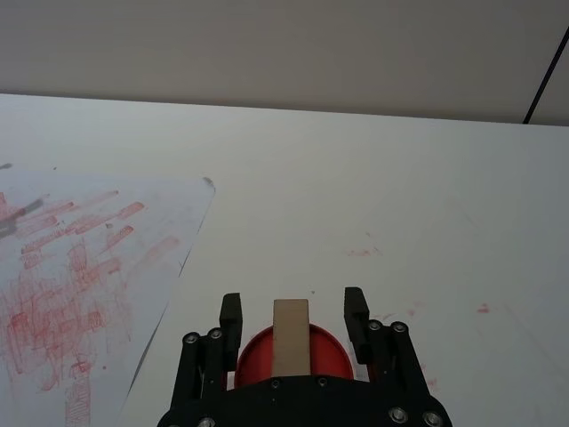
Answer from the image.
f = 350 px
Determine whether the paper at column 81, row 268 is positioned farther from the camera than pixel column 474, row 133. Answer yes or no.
No.

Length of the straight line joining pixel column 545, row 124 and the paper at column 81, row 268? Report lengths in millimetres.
About 436 millimetres.

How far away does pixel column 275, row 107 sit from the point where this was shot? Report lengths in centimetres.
About 40.8 centimetres.

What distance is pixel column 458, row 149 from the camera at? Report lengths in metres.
About 0.316 metres.

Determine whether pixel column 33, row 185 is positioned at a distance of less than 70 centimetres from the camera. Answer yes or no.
Yes.

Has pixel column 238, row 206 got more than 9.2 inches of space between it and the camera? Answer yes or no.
Yes.

